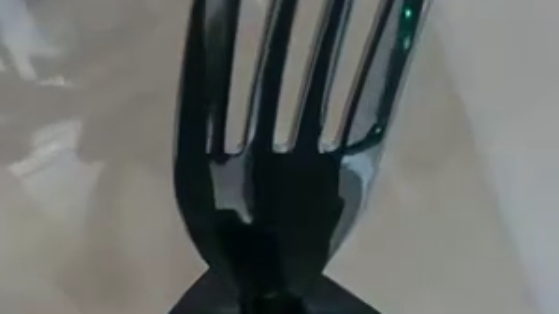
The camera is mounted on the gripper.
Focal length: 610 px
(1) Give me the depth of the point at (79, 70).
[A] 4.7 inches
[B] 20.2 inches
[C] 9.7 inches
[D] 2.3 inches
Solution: A
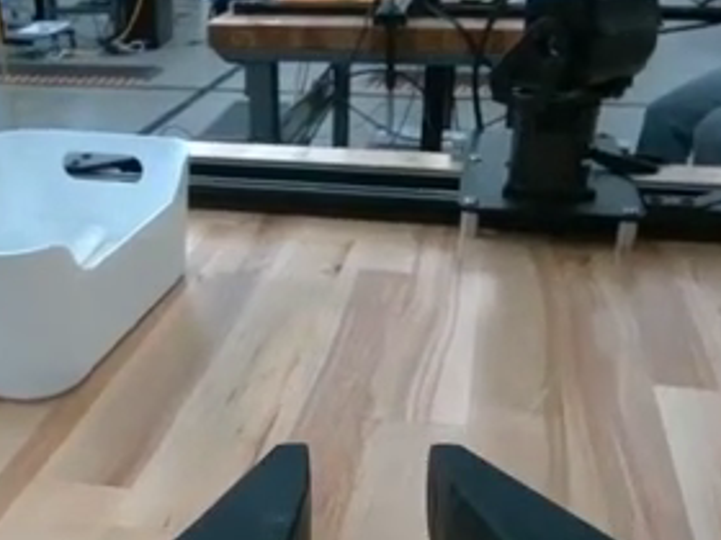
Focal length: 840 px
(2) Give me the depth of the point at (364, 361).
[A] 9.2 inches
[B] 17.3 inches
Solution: B
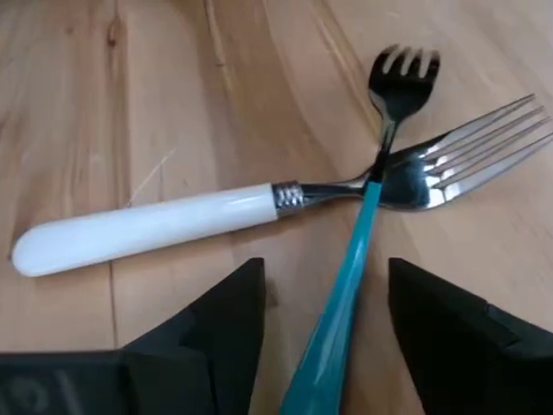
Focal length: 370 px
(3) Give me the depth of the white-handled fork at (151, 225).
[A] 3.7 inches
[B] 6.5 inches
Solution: A
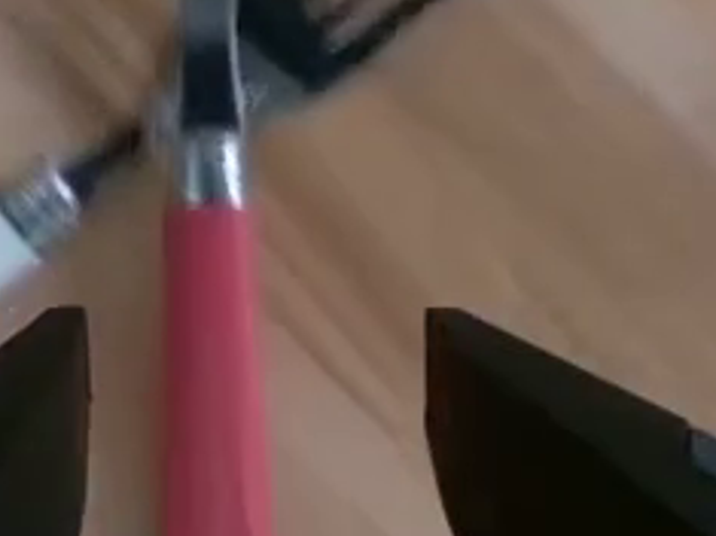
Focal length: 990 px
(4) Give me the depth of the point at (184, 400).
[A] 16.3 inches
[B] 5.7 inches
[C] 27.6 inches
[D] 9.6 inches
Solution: B
